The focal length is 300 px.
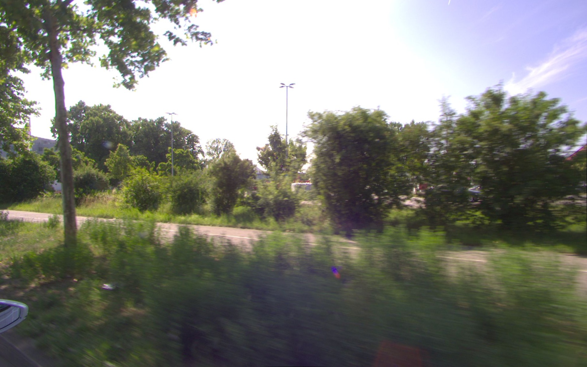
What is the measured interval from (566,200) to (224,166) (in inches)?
467

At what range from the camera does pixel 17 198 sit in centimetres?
3014

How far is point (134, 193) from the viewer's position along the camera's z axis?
697 inches

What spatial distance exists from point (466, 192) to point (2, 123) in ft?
67.3

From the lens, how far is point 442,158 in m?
9.41

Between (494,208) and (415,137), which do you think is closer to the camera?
(494,208)

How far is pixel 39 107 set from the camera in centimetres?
1900

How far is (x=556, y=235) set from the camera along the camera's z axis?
7411 mm

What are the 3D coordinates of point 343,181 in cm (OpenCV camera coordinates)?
(159, -25, 966)

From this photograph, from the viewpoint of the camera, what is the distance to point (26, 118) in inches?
728

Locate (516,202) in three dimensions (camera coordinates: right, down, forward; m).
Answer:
(6.26, 0.38, 8.43)

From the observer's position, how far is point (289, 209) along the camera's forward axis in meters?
12.7

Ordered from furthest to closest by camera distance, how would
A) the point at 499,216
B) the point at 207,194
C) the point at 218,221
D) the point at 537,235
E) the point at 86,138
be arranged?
the point at 86,138 → the point at 207,194 → the point at 218,221 → the point at 499,216 → the point at 537,235

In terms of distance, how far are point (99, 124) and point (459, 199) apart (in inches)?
2964

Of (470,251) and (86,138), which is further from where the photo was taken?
(86,138)

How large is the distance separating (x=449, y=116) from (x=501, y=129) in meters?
1.92

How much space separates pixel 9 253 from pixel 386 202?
1001 centimetres

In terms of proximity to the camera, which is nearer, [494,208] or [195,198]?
[494,208]

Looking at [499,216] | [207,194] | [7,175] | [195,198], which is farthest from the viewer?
[7,175]

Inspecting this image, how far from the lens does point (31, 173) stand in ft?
100

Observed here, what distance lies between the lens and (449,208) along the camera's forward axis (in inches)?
362

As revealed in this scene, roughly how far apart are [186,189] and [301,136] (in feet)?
27.4

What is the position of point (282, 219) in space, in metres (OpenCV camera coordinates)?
(-0.46, 1.16, 12.04)
